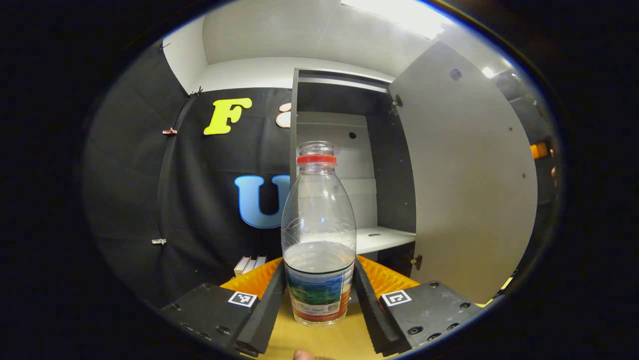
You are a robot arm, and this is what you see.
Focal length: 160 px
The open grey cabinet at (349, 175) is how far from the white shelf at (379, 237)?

327 mm

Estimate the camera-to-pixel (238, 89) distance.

819 mm

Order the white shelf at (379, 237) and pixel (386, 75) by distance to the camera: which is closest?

The white shelf at (379, 237)

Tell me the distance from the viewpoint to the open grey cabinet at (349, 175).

673 mm

